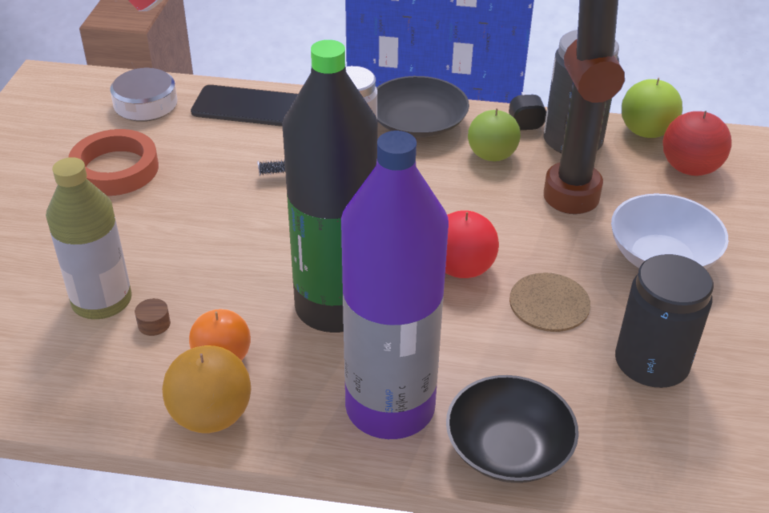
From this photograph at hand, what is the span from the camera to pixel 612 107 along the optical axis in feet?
9.064

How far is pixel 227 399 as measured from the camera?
35.43 inches

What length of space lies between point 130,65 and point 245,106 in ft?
3.755

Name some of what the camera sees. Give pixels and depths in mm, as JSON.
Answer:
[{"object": "bowl", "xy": [512, 428], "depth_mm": 944}, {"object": "cylinder", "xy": [152, 317], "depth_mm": 1023}]

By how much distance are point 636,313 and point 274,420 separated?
0.359m

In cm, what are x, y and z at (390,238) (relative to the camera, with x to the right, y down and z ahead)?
(0.5, -1.4, 77.8)

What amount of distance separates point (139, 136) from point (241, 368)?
0.453 m

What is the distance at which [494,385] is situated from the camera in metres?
0.956

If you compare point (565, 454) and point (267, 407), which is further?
point (267, 407)

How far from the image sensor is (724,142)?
3.936ft

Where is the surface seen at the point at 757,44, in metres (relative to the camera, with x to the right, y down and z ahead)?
(1.134, -0.644, 3.025)

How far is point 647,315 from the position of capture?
0.929m

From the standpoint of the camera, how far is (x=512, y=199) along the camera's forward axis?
120.6 cm

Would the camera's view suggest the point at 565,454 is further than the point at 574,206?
No

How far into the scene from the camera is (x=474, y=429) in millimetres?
941

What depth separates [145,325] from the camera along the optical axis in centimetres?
102.2

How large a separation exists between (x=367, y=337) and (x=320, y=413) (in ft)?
0.468

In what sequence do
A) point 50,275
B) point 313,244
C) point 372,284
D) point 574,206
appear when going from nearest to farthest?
point 372,284 → point 313,244 → point 50,275 → point 574,206
